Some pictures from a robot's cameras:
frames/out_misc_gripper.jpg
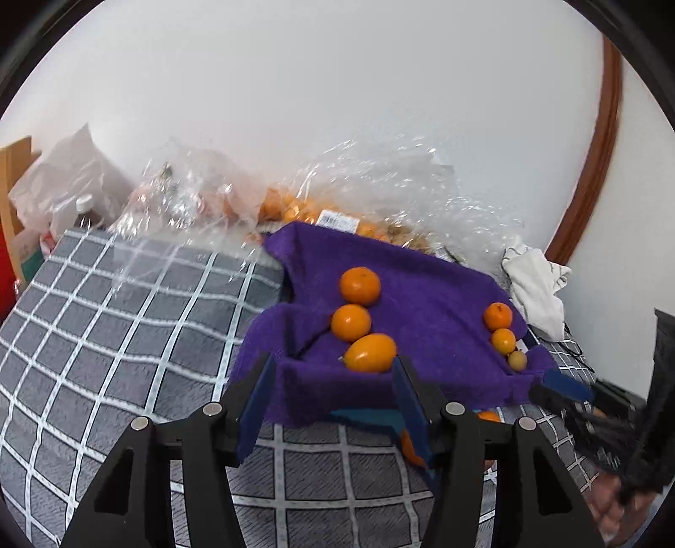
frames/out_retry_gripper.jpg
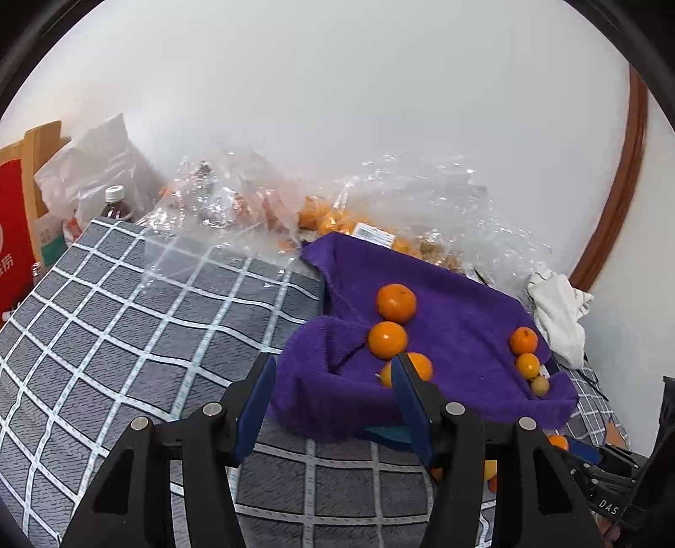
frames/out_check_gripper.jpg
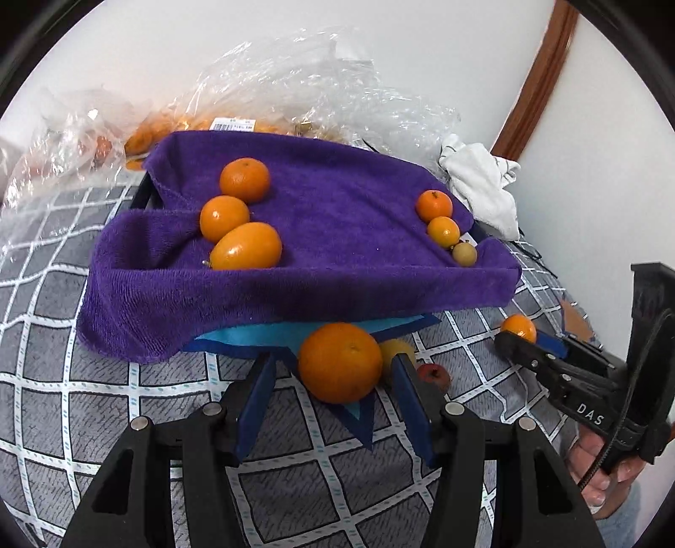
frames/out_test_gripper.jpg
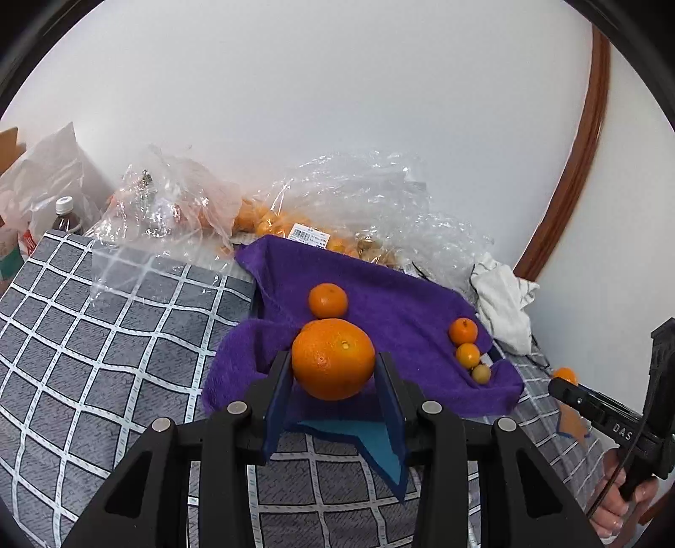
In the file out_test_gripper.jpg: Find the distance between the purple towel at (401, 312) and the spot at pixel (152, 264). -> 31.2 centimetres
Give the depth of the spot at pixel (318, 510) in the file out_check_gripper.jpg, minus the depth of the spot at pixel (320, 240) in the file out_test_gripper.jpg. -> -30.1 centimetres
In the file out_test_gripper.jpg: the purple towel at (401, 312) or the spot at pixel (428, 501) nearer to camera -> the spot at pixel (428, 501)
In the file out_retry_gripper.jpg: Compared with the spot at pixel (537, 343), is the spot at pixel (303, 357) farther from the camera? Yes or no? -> no
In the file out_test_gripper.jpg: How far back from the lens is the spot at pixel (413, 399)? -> 8.0 centimetres
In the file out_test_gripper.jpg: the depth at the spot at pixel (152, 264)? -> 22.2 centimetres
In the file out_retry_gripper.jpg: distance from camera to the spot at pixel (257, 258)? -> 26.5 centimetres
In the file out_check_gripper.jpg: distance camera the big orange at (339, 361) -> 10.9 centimetres
